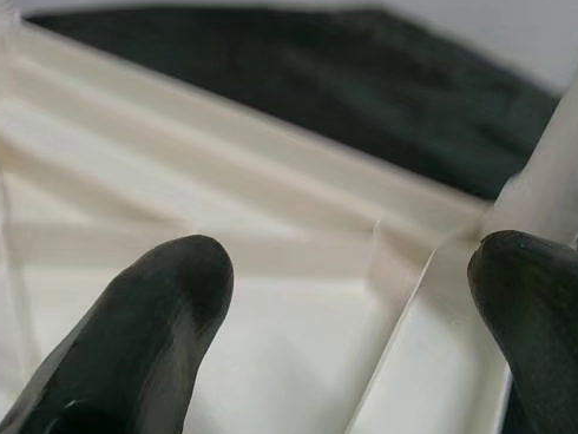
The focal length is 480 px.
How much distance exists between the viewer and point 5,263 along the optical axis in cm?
23.2

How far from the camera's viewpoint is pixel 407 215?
269mm

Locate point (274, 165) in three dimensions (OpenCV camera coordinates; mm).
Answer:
(-9, -33, 307)

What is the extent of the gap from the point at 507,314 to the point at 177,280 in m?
0.059

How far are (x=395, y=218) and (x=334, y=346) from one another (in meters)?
0.088

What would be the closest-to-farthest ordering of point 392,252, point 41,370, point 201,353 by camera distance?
point 41,370, point 201,353, point 392,252

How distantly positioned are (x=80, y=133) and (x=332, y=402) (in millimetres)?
252

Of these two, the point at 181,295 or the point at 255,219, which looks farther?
the point at 255,219

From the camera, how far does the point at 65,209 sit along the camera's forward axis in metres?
0.273

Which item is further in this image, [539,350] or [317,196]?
[317,196]

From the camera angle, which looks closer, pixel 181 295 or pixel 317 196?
pixel 181 295

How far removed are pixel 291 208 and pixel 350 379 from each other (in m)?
0.115

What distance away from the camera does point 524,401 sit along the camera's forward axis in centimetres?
7.8

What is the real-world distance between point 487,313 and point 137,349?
6.6cm

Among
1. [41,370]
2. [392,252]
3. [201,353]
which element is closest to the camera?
[41,370]

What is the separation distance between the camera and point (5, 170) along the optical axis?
293mm

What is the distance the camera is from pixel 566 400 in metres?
0.066

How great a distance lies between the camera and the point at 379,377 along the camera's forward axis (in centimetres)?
19.1

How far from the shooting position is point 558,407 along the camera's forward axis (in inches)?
2.68

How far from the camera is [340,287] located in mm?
245

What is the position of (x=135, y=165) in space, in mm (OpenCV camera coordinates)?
(-99, -33, 317)

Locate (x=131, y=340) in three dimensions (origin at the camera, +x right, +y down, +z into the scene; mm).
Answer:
(-20, 16, 63)
